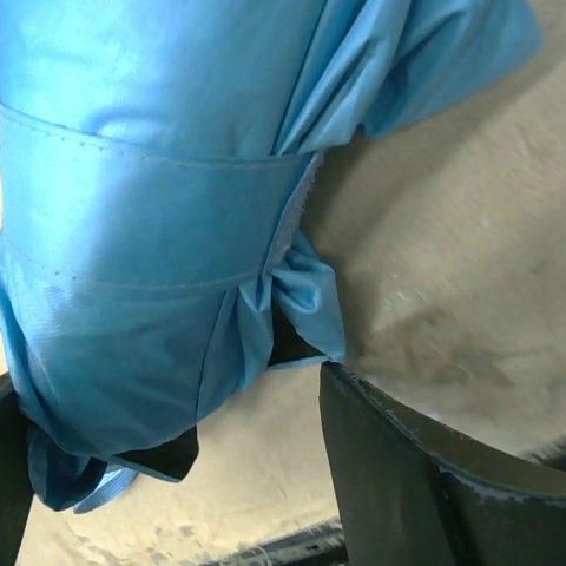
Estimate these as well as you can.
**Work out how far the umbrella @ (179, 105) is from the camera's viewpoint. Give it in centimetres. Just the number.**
8.4

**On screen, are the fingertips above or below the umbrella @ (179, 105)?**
below

